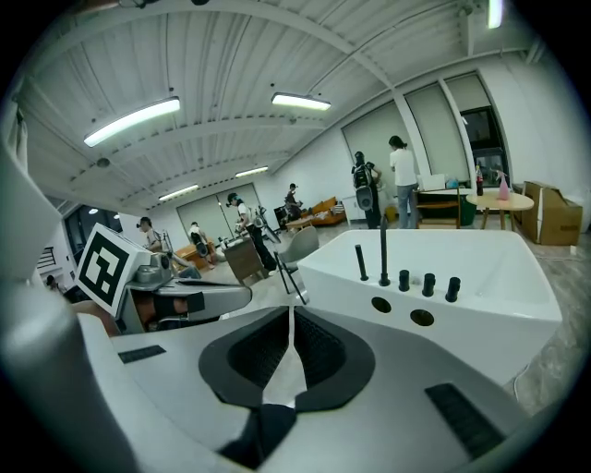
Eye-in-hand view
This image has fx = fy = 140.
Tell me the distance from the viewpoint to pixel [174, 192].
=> Around 3189 millimeters.
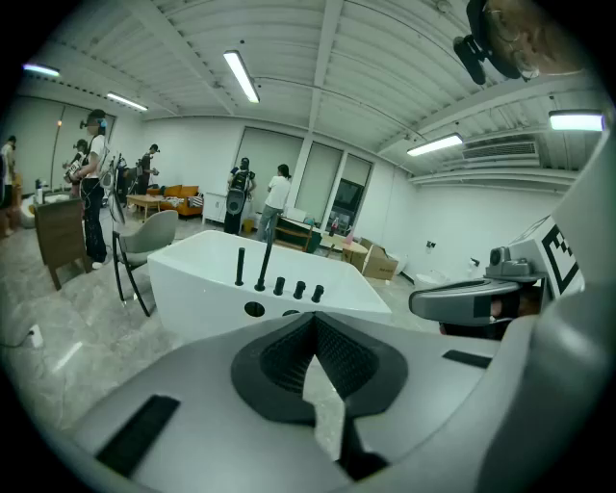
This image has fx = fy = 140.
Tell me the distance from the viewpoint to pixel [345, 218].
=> Around 3799 millimeters.
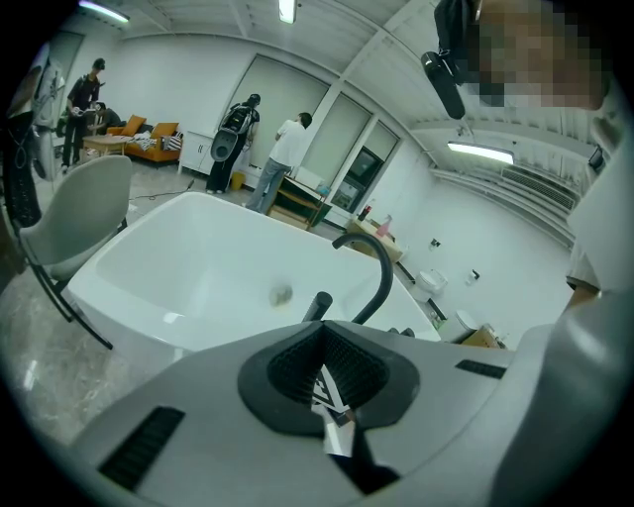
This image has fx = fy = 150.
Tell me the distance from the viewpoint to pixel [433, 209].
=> Around 3128 millimeters.
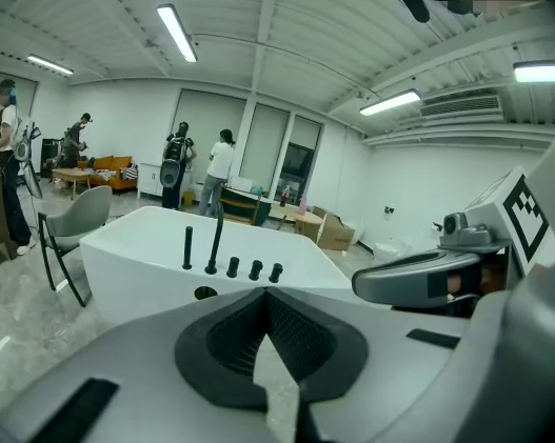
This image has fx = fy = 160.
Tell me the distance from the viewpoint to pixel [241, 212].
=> Around 2773 millimeters.
